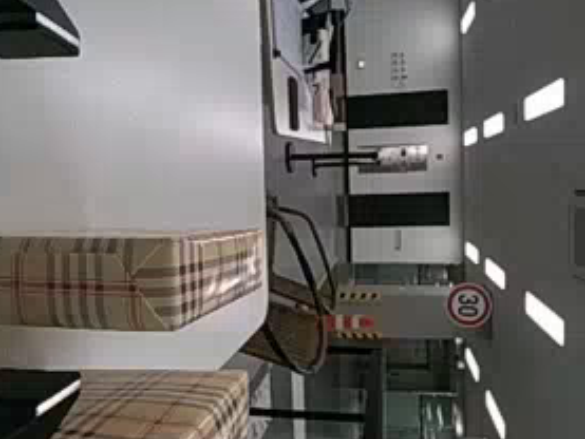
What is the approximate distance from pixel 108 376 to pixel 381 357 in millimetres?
1912

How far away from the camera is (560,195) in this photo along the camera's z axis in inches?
178.68

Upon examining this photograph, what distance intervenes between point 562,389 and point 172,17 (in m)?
5.444

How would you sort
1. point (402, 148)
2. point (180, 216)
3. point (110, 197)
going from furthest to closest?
point (402, 148) → point (180, 216) → point (110, 197)

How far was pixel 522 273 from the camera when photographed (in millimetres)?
5847

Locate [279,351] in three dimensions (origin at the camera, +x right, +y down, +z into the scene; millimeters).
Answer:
(-36, 375, 1310)

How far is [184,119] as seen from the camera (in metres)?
0.432

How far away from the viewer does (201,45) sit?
0.470 m

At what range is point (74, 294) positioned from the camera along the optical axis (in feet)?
0.486

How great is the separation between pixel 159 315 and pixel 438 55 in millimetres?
10466

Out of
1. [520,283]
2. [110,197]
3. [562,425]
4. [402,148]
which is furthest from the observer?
[402,148]

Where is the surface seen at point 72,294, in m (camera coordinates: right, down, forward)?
(-0.071, 0.024, 0.148)

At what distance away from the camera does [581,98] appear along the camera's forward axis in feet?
13.218

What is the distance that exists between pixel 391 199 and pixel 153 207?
10140 mm

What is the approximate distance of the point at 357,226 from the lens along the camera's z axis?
10455 mm

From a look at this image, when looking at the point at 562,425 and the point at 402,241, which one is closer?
the point at 562,425

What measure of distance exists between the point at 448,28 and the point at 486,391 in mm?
7094

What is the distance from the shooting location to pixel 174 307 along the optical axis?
0.146 m

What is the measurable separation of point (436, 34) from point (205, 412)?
10539 mm

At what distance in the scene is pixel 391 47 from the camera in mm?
9688

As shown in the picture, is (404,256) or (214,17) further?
(404,256)

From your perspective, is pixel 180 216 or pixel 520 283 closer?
pixel 180 216

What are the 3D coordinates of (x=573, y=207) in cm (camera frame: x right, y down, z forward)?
(263.2, -11.0, 425.1)
